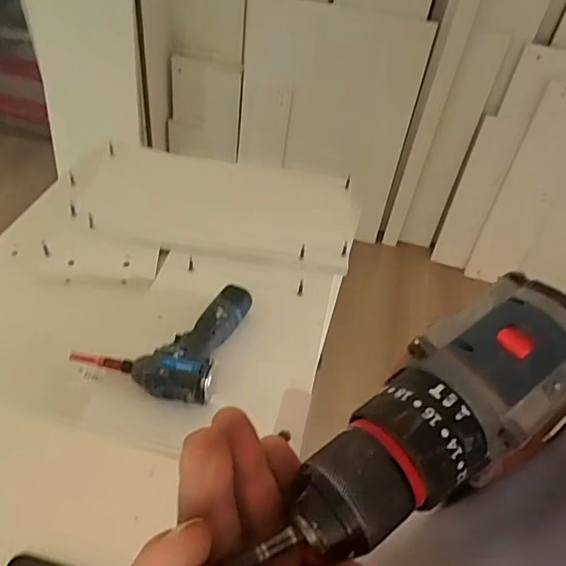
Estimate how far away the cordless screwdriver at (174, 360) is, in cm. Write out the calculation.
Opposite edges: (74, 361), (244, 288)
Physical span across the line of sight: about 26.6 cm
Apparent span = sqrt((244 - 74)^2 + (361 - 288)^2) = 185 px
Focal length: about 500 px
Depth = focal length * physical span / apparent span = 500 * 26.6 / 185 = 71.9 cm
